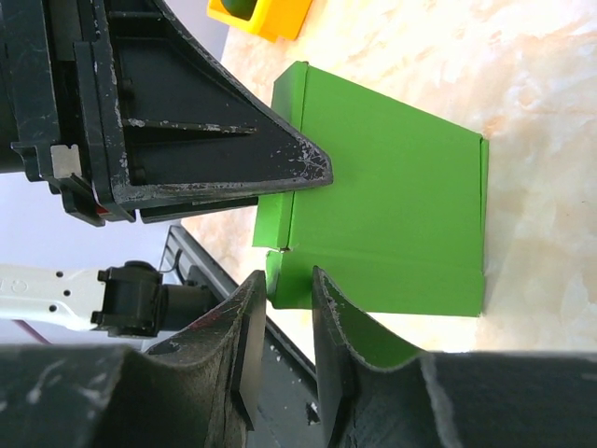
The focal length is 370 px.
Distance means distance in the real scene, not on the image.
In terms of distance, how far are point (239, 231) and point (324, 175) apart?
0.35 meters

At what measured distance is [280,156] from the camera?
14.3 centimetres

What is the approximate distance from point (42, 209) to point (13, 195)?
4.7 cm

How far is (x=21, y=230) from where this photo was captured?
642mm

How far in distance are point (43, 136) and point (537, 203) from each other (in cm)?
21.3

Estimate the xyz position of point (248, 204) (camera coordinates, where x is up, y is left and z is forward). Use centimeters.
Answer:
(1.0, 2.3, 17.1)

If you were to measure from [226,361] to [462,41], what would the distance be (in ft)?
0.86

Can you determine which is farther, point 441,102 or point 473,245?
point 441,102

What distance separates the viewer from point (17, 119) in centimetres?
10.0

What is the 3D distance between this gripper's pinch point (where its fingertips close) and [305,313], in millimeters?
197

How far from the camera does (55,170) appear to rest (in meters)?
0.10

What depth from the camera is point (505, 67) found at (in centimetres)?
21.4

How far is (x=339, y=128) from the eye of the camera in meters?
0.16

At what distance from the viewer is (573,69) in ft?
0.60

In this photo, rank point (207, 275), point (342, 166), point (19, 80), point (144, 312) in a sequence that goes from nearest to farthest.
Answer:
point (19, 80) < point (342, 166) < point (144, 312) < point (207, 275)

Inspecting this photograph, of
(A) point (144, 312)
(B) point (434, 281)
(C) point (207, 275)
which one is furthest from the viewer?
(C) point (207, 275)

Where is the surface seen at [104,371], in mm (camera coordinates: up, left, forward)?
(-13, 17, 32)

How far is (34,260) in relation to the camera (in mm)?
663

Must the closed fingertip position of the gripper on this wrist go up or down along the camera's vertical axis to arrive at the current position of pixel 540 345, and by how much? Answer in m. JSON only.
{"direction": "down", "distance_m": 0.037}

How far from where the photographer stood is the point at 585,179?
6.73 inches

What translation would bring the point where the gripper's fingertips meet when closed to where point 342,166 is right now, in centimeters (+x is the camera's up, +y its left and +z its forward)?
(4.7, -2.3, 1.2)

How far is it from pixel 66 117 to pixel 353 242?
0.374 feet

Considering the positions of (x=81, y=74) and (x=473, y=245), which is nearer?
(x=81, y=74)

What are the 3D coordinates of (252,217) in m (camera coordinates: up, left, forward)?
(0.013, 0.058, 0.463)

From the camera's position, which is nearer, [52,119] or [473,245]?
[52,119]

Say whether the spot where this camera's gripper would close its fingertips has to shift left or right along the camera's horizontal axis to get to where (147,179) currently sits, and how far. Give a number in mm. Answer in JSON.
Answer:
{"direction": "left", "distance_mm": 48}

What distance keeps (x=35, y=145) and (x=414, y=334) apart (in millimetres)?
220
